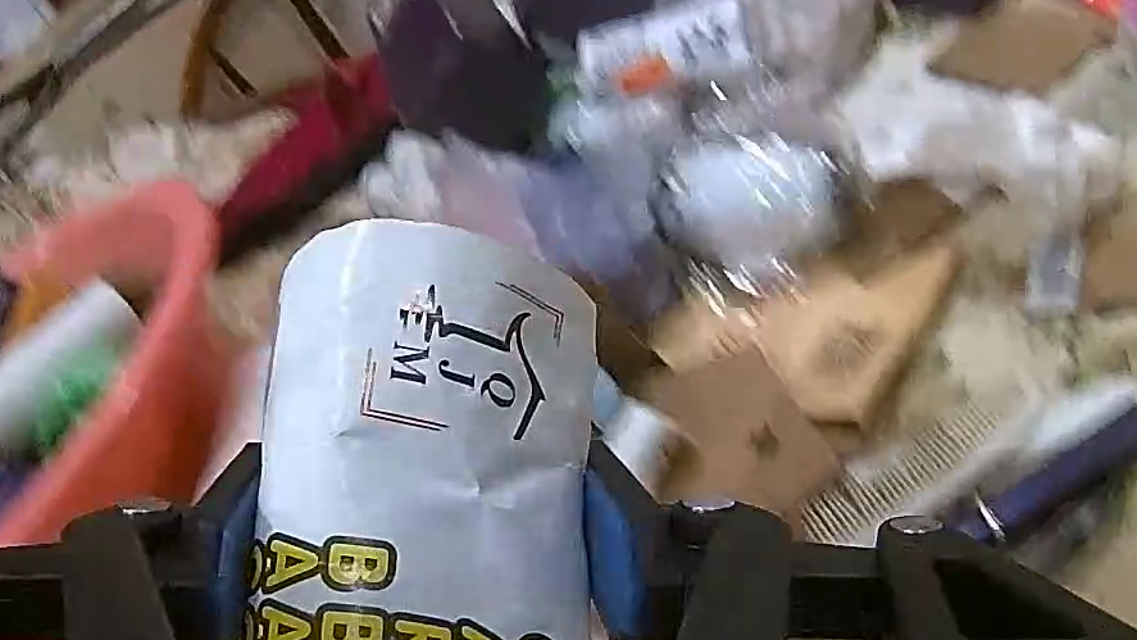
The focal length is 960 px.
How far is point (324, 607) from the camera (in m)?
0.100
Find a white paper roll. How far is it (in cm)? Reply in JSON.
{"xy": [435, 430], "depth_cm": 11.4}
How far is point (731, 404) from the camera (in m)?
0.310
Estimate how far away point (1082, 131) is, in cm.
26.6
